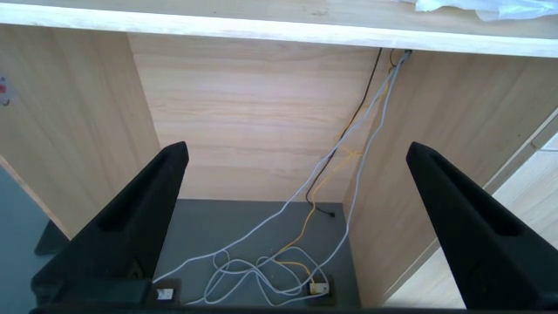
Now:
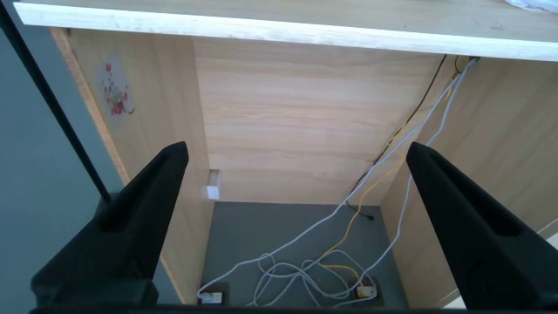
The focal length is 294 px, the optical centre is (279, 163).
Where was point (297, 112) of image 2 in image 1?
[243, 108]
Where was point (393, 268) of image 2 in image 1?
[350, 265]
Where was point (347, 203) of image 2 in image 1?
[307, 200]
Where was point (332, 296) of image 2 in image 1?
[284, 292]
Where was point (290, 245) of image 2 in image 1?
[247, 241]
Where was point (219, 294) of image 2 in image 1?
[170, 290]
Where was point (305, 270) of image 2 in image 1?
[259, 267]
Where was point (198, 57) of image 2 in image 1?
[135, 53]
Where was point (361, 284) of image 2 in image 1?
[312, 280]
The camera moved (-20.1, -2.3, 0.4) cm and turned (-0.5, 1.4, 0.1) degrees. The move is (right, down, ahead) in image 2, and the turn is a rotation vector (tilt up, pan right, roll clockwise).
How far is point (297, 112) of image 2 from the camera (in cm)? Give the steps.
Same point in image 1: (243, 108)
Lens distortion: small
With the camera's turn undone = (243, 108) rotated by (0.5, -1.4, -0.1) degrees = (236, 105)
Disparity in x = 236 - 297 = -61 px
Pixels from centre = 236 - 279 = -43 px
Depth = (focal length × move right - pixels from centre × move ahead) / disparity = (294 × (-20.1) - (-43) × 0.4) / (-61) = (-5909.4 - (-17.2)) / (-61) = -5892.2 / (-61) = 96.6 cm
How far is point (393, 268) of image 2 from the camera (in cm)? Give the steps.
Same point in image 1: (350, 265)
Lens distortion: small
With the camera's turn undone = (350, 265) rotated by (0.5, -1.4, -0.1) degrees = (342, 261)
Disparity in x = 342 - 393 = -51 px
Pixels from centre = 342 - 279 = 63 px
Depth = (focal length × move right - pixels from centre × move ahead) / disparity = (294 × (-20.1) - 63 × 0.4) / (-51) = (-5909.4 - 25.2) / (-51) = -5934.6 / (-51) = 116.4 cm
